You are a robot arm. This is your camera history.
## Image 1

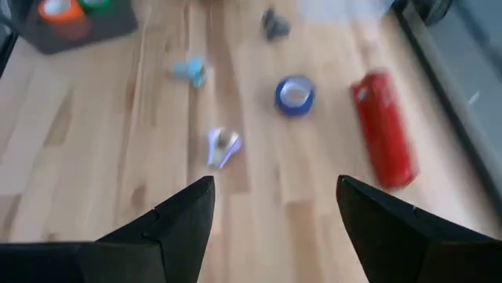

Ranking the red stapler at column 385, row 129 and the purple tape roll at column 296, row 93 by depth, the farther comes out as the purple tape roll.
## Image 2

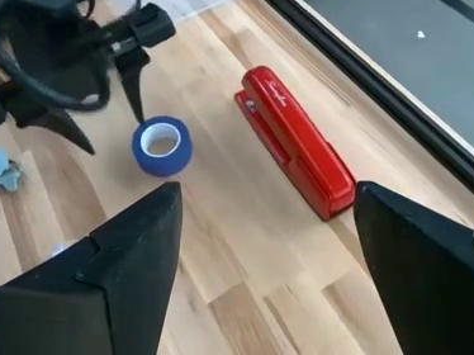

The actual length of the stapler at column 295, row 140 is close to 17 centimetres.
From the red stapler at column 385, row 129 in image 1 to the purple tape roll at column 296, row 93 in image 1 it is 14 centimetres.
